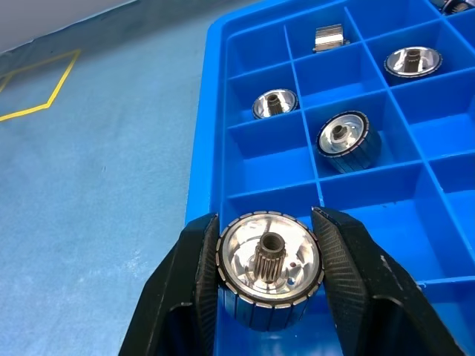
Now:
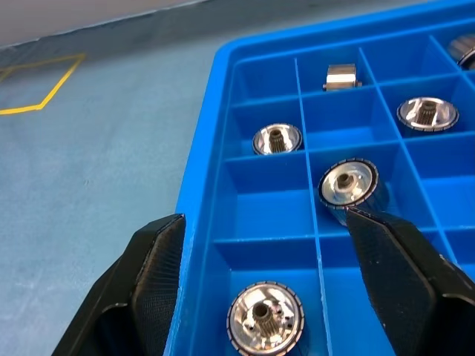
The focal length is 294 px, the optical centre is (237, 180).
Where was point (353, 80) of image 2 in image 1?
[341, 39]
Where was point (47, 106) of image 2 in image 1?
[53, 104]
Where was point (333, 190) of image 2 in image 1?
[330, 142]
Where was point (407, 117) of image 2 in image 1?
[395, 68]
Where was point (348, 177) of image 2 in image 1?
[342, 128]
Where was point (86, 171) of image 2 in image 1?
[101, 158]
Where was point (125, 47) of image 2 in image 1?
[118, 38]
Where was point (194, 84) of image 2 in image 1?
[191, 65]
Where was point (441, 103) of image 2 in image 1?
[425, 50]
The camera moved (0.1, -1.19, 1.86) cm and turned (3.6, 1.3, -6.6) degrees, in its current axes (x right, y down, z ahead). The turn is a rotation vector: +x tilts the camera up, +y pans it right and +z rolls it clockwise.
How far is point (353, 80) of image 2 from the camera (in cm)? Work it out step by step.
Match in image 1: (341, 39)
Lens distortion: small
Without the rotation = (341, 39) rotated by (-3.6, -1.3, 6.6) degrees = (345, 74)
Parallax in x = 345 - 353 = -8 px, too small to triangulate
Depth ≈ 21.9 cm
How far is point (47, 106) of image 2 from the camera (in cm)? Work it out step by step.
Match in image 1: (53, 104)
Lens distortion: small
Without the rotation = (53, 104) rotated by (-3.6, -1.3, 6.6) degrees = (56, 102)
Parallax in x = 56 - 47 = 9 px, too small to triangulate
Depth ≈ 38.5 cm
